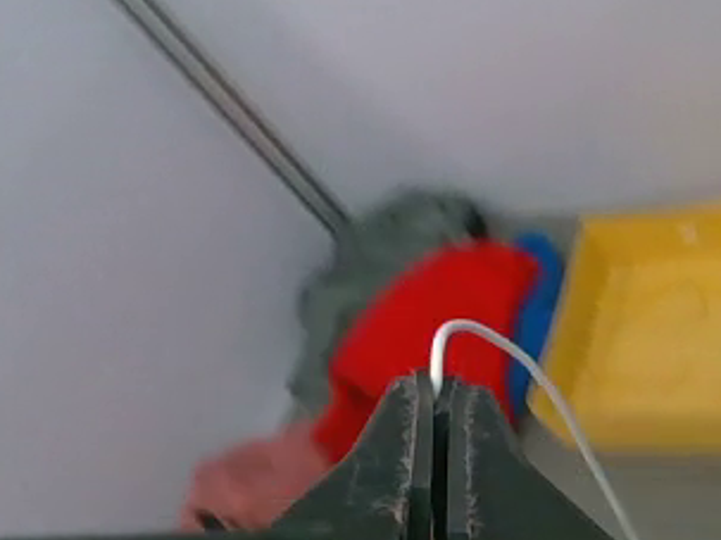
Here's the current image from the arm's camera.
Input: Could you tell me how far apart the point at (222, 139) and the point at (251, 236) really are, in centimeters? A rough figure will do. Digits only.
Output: 11
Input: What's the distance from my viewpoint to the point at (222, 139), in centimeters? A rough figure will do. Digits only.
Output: 103
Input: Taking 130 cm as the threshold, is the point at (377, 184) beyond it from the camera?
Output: No
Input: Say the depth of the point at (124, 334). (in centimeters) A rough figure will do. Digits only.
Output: 94
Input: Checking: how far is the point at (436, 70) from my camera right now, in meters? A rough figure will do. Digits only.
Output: 0.85
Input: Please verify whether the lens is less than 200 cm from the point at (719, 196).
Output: Yes
